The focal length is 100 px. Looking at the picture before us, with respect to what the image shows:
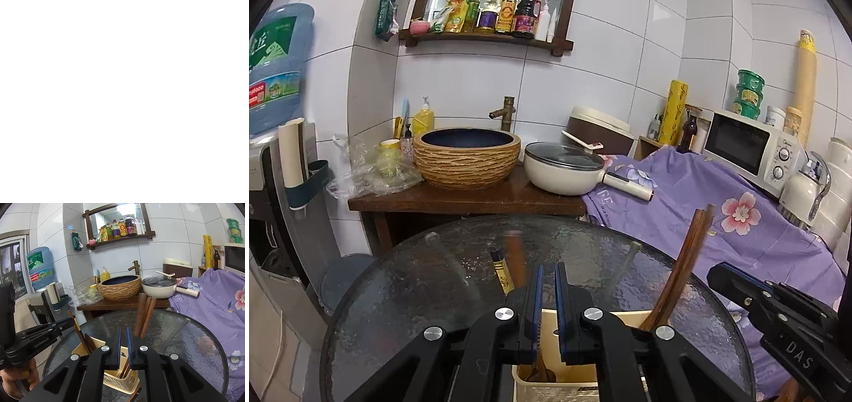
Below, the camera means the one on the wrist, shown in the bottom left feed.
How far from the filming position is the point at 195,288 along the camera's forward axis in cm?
54.1

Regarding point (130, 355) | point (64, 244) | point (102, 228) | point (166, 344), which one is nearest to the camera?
point (130, 355)

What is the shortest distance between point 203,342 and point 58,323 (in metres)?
0.482

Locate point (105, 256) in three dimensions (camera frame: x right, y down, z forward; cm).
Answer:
(-19.6, -53.3, 105.6)

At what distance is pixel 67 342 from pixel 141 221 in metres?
1.220

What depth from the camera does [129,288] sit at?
748 millimetres

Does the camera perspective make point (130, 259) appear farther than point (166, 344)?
Yes

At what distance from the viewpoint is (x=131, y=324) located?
0.516 meters

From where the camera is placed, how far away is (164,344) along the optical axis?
0.349m

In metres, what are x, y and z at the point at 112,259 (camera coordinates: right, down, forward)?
(-0.112, -0.494, 1.055)

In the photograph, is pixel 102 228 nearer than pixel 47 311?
No

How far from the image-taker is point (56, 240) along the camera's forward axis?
0.665m

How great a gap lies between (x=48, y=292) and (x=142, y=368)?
34.73 inches

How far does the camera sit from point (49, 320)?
0.757 metres

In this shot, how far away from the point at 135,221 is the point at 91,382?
1.125 metres

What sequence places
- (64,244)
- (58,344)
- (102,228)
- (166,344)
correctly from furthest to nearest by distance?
(102,228) → (64,244) → (58,344) → (166,344)

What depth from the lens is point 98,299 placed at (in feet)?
2.840

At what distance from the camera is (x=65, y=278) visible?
823 millimetres

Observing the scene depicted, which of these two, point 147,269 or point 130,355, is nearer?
point 130,355

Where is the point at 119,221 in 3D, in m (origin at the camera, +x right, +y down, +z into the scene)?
(-0.034, -0.884, 0.819)

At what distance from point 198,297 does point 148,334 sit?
0.435 meters

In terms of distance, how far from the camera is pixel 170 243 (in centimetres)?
84.0

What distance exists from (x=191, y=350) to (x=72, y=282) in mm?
983
